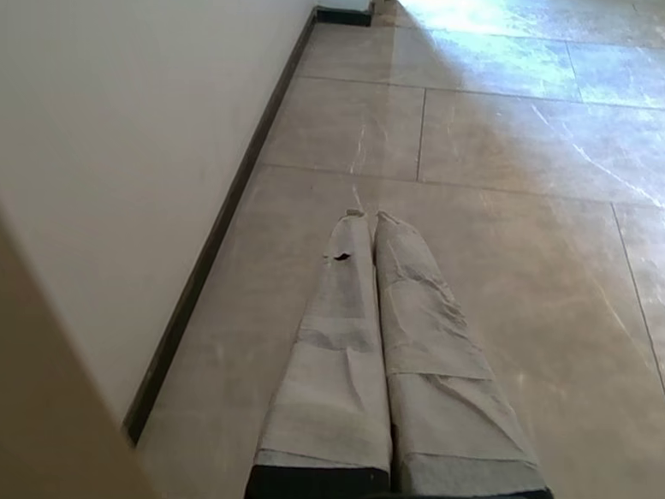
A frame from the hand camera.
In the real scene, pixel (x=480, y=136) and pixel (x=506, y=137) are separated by 0.2ft, point to point.
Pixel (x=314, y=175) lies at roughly 4.0ft from the camera.
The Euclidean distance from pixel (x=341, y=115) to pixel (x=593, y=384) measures 2.8ft.
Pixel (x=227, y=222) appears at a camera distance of 3.6ft.
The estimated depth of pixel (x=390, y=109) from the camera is 4.6ft.
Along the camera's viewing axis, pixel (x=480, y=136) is 4.4ft out.
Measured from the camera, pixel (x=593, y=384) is 2.8ft away.
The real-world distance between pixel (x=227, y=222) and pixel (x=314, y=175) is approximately 0.8ft.
